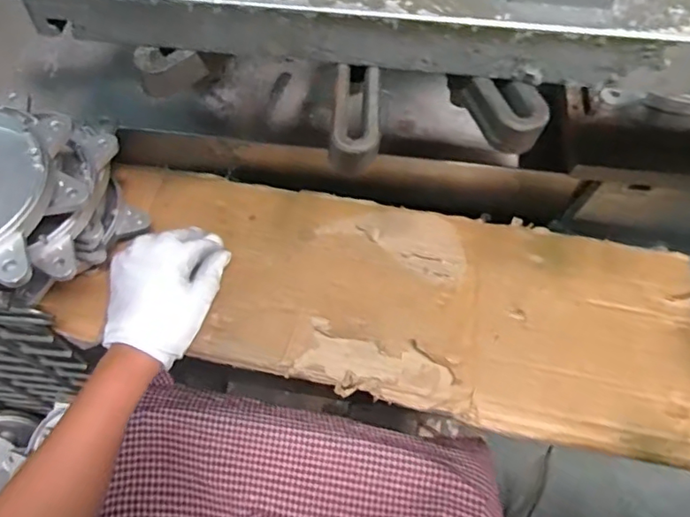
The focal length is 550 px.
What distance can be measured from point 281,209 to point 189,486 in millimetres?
328

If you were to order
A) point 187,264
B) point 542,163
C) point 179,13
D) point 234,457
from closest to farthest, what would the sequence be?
point 179,13
point 187,264
point 542,163
point 234,457

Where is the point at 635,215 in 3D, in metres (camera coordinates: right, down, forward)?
(0.282, -0.043, 0.592)

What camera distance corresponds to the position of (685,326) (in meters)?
0.56

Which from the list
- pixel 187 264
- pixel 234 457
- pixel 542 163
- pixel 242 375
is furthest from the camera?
pixel 242 375

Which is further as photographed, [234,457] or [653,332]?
[234,457]

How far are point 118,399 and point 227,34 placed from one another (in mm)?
295

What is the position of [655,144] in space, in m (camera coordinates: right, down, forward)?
(0.257, -0.096, 0.507)

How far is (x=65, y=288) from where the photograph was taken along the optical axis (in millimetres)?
492

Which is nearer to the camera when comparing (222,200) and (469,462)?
(222,200)

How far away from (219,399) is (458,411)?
1.034 feet

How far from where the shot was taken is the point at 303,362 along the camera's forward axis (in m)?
0.50

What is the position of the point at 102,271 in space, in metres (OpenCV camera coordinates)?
(-0.239, 0.013, 0.512)

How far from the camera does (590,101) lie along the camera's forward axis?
20.48 inches

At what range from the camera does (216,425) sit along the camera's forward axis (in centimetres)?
64.5

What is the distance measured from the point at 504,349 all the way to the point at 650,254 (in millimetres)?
190

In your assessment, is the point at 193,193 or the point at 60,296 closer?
the point at 60,296

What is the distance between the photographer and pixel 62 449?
399mm

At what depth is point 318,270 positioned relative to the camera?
54.7 centimetres

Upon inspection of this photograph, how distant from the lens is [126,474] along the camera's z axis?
56.4 centimetres

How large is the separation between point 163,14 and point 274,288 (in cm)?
27.5

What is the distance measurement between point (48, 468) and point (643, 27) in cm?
49.0

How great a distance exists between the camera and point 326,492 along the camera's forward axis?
64.4 centimetres
